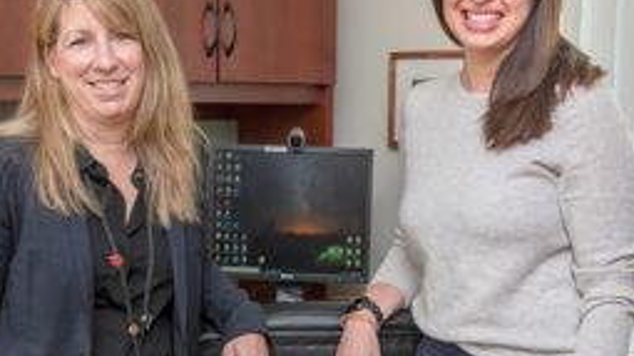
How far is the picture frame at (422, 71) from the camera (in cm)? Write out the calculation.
Endpoints: (397, 50), (397, 150)
True size ≈ 27.6 cm
Size in pixels = 150 − 50 = 100 px
Focal length ≈ 940 px
Distance from the camera = focal length × true size / size in pixels = 940 × 27.6 / 100 = 259.4 cm
